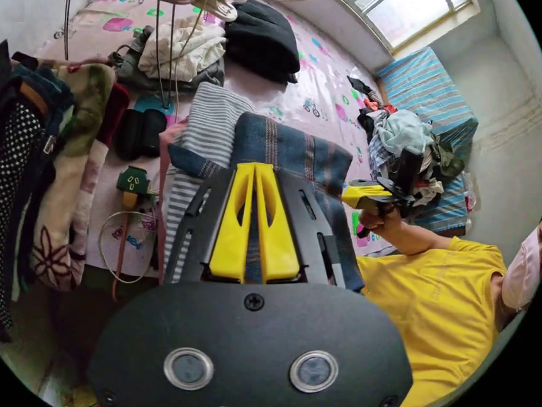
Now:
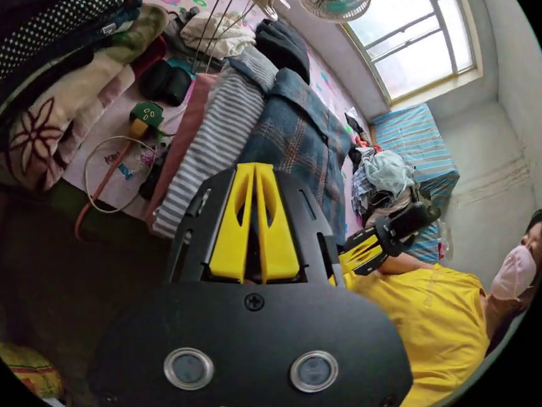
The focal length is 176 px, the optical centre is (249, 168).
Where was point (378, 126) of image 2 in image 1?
[386, 79]
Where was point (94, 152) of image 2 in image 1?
[102, 232]
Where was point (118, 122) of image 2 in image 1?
[110, 196]
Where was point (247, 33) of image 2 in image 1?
[212, 33]
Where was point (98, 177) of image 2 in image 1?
[113, 253]
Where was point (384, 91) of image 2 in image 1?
[383, 40]
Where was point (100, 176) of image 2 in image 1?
[115, 252]
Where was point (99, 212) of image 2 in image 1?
[126, 283]
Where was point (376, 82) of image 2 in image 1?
[373, 33]
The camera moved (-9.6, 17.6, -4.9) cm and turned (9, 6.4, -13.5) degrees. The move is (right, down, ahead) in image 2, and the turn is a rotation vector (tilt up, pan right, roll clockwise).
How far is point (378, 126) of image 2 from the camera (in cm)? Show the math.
Same point in image 1: (386, 79)
Lens distortion: too large to triangulate
Depth by eye ≈ 230.4 cm
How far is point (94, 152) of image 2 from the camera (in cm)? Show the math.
Same point in image 1: (102, 232)
Lens distortion: too large to triangulate
Depth by eye ≈ 34.9 cm
